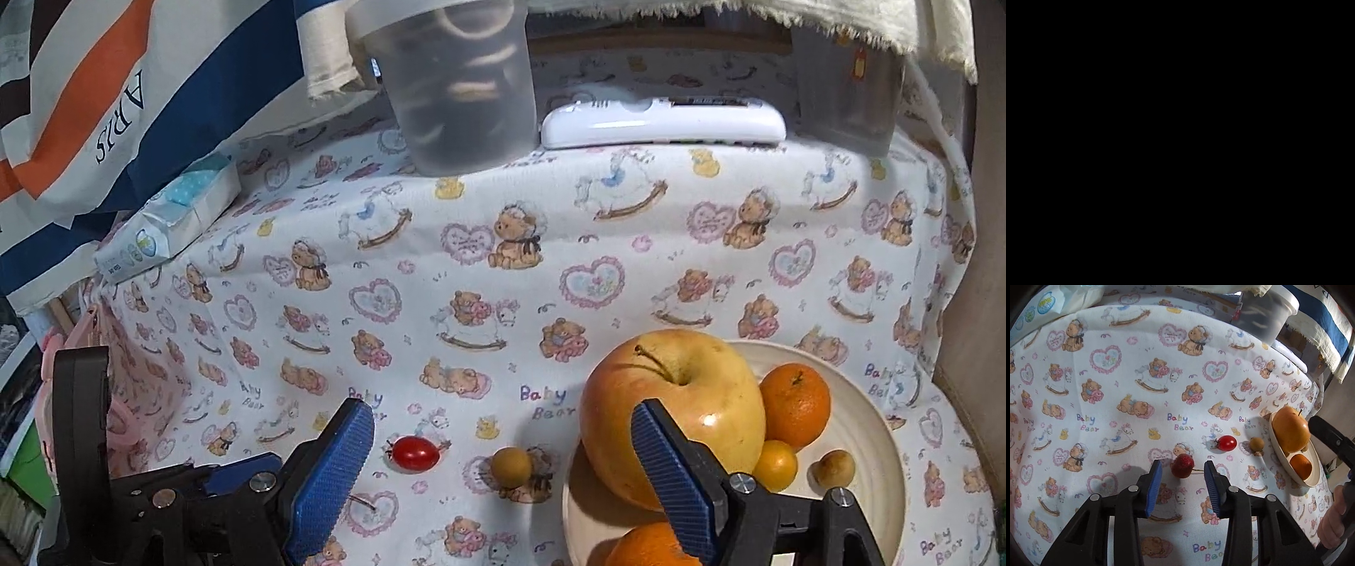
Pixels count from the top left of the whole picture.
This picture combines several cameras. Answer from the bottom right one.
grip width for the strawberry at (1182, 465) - 2.6 centimetres
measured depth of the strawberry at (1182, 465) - 12.5 centimetres
